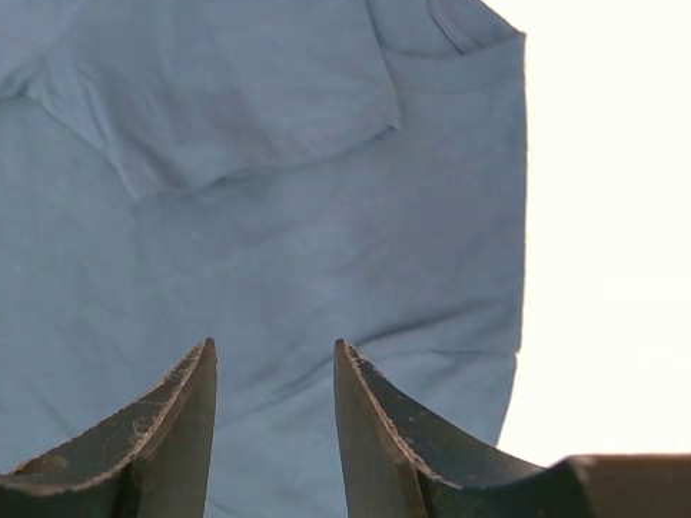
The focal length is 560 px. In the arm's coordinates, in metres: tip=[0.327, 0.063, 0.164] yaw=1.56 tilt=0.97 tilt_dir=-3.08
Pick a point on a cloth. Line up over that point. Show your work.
Cloth: pixel (113, 149)
Spot straight below the gripper: (306, 346)
Error right in the image ≈ -0.107 m
Error up in the image ≈ 0.112 m
Image right, in the arm's axes = (cos(yaw), sin(yaw)) = (cos(1.56), sin(1.56)) = (0.011, 1.000)
Image up, in the arm's axes = (-sin(yaw), cos(yaw)) = (-1.000, 0.011)
Move = error right · image right + error up · image up = -0.107 · (0.011, 1.000) + 0.112 · (-1.000, 0.011) = (-0.113, -0.106) m
Goal = tip + move = (0.327, 0.063) + (-0.113, -0.106) = (0.214, -0.043) m
Length of the move = √((-0.113)² + (-0.106)²) = 0.155 m
Lined up to begin with (within 0.02 m)? 0.155 ≥ 0.02, so no
